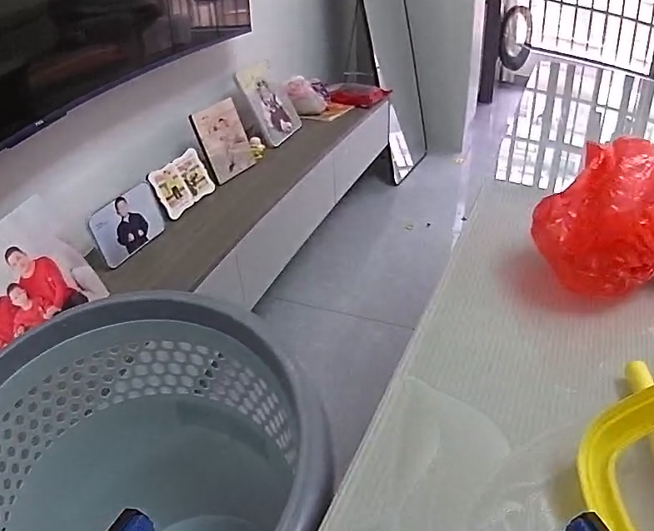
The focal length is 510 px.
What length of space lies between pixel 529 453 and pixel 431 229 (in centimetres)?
161.9

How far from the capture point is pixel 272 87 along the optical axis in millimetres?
1456

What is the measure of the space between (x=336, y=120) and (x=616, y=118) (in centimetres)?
108.2

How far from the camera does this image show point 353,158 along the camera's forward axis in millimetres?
1604

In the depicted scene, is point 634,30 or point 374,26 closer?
point 374,26

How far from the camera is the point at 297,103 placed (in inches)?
61.78

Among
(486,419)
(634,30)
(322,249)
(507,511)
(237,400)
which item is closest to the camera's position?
(507,511)

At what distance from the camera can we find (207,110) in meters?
1.20

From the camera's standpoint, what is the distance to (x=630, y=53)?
3173 mm

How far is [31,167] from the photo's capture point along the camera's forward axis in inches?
33.07

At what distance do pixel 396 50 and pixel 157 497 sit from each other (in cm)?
198.6

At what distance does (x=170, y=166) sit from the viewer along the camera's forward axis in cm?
111.7

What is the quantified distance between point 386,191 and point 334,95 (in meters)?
0.48

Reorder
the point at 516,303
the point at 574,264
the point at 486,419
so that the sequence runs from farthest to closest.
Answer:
the point at 516,303 → the point at 574,264 → the point at 486,419

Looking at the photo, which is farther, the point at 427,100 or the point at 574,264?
the point at 427,100

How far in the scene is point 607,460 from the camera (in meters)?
0.17

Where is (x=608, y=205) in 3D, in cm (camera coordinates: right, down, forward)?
(14.6, -3.8, 24.0)

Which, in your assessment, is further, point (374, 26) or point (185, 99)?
point (374, 26)

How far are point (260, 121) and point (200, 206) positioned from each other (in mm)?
356

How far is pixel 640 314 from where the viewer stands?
0.27m

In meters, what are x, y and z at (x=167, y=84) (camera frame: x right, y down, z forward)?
(-0.384, -0.451, 1.146)

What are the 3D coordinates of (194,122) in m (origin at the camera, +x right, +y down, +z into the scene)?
(-0.315, -0.351, 1.171)

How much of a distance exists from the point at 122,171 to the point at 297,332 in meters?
0.62
